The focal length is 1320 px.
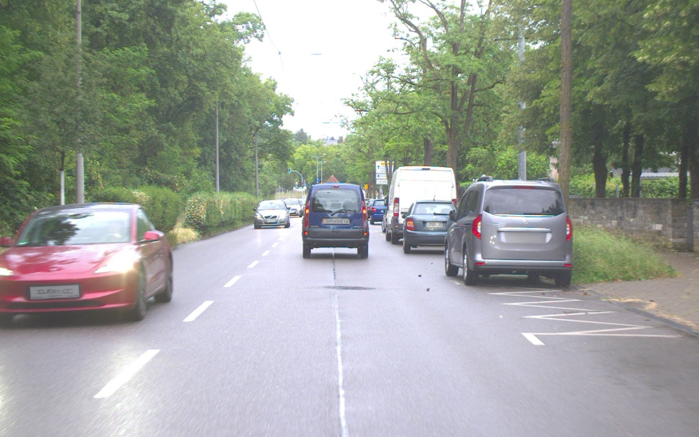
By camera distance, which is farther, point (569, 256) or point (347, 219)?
point (347, 219)

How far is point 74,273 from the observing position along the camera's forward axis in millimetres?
15720

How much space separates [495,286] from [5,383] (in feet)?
41.6

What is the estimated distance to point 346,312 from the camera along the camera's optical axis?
56.0 ft

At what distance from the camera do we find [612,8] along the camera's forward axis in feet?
107

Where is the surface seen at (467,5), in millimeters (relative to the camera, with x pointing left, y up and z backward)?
(-5328, 9541, -59389)

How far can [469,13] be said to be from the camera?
196ft

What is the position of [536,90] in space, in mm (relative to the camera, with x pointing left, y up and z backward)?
(-6555, 4434, -46088)

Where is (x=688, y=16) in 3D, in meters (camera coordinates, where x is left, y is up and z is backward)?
(-6.79, 4.02, -26.40)

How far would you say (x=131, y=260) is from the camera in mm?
16090

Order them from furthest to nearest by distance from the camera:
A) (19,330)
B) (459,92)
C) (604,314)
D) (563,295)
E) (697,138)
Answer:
(459,92)
(697,138)
(563,295)
(604,314)
(19,330)

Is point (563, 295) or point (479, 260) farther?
point (479, 260)

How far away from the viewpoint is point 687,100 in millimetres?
27642

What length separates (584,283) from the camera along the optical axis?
74.5 feet

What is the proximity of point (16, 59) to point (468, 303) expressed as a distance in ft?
113

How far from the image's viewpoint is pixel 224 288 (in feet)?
69.8

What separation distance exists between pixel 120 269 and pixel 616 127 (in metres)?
26.6

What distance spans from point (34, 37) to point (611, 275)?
29.8 m

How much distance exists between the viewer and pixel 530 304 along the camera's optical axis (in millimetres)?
18603

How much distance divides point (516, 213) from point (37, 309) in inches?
356

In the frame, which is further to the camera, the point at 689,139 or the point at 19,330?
the point at 689,139

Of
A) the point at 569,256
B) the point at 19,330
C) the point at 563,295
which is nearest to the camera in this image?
the point at 19,330

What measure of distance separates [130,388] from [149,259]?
6088 mm
